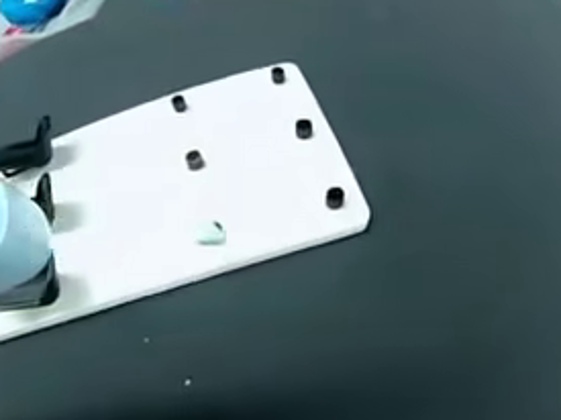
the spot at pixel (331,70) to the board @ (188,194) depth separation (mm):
65
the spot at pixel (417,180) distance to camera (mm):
297
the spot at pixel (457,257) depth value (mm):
268
